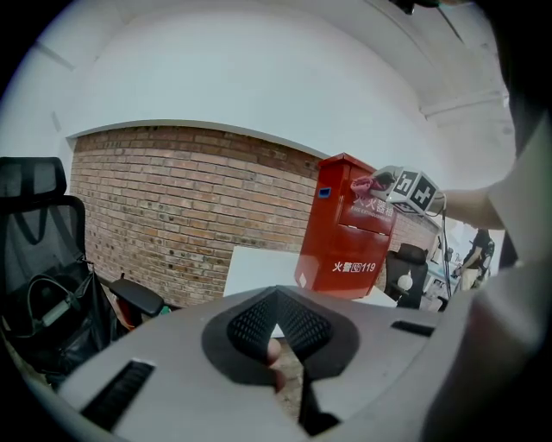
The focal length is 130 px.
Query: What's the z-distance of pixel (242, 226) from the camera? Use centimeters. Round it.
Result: 83 centimeters
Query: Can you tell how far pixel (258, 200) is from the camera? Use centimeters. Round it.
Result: 82 centimeters
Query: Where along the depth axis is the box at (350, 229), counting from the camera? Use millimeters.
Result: 400 millimeters
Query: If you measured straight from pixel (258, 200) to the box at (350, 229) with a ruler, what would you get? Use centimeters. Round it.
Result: 58 centimeters
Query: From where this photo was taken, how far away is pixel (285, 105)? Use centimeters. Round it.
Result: 61 centimeters
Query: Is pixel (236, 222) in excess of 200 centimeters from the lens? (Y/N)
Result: N
